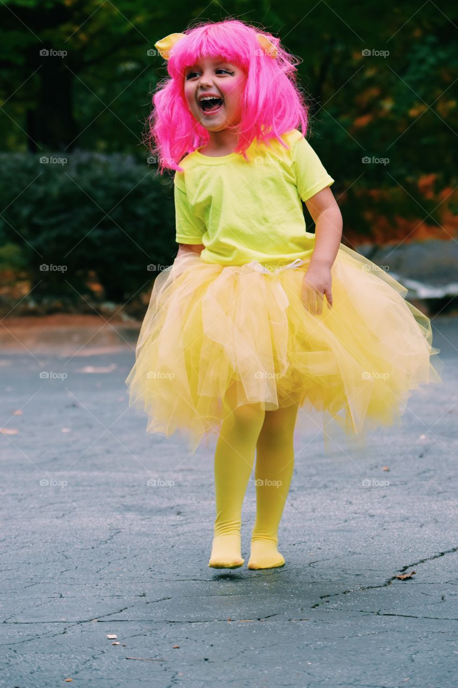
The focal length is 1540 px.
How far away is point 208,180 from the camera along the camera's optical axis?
5.81m

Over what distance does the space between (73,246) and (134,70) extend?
968 centimetres

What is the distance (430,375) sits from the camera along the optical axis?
594cm

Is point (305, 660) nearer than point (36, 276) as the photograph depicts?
Yes

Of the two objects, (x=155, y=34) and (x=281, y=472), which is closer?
(x=281, y=472)

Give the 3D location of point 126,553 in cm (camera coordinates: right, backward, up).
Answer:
(-41, -617, -84)

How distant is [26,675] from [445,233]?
30.2m

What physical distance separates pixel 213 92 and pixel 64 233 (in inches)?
594

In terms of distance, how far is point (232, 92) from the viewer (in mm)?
5867

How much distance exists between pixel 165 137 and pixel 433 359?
146 centimetres

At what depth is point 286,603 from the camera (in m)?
5.05

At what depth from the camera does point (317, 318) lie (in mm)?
5632

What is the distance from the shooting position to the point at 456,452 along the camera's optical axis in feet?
30.0

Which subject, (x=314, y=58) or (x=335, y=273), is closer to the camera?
(x=335, y=273)

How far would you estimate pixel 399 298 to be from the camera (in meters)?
5.94

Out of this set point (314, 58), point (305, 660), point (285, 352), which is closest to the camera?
point (305, 660)

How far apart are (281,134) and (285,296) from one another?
70cm

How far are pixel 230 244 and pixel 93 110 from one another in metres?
31.9

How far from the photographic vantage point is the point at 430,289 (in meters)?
31.1

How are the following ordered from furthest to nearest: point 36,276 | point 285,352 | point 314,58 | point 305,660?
point 314,58 → point 36,276 → point 285,352 → point 305,660

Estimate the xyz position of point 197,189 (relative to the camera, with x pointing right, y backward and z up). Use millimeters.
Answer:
(-118, -5835, 584)

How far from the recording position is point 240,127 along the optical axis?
5.84 m

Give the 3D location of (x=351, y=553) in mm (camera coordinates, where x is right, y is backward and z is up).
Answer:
(482, -6067, -825)
